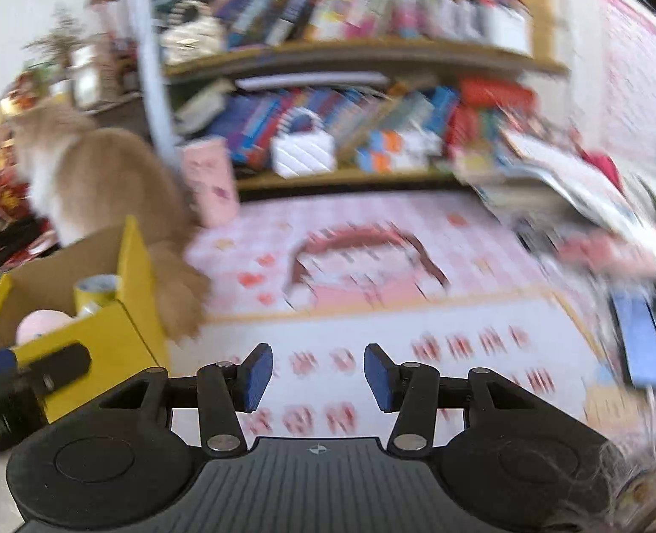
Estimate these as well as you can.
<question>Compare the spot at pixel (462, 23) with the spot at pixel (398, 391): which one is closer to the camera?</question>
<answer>the spot at pixel (398, 391)</answer>
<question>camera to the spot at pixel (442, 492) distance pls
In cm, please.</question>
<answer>4.1 centimetres</answer>
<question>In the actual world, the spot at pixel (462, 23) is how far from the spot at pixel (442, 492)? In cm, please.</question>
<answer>71.0 centimetres</answer>
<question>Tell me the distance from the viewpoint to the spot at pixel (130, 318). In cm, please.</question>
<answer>21.6 centimetres</answer>
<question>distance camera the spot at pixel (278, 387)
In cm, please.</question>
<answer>27.7 centimetres</answer>
